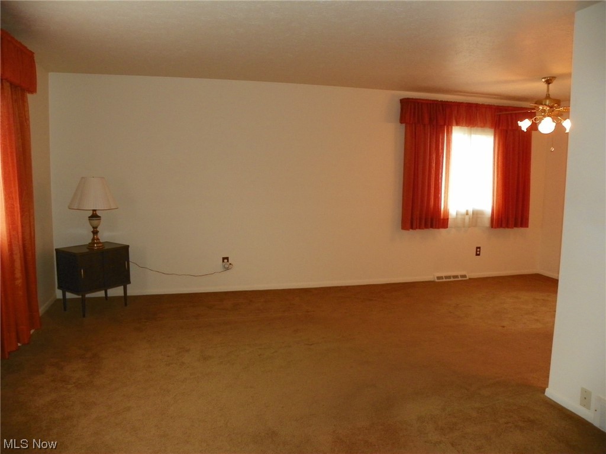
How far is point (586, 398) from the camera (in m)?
2.64
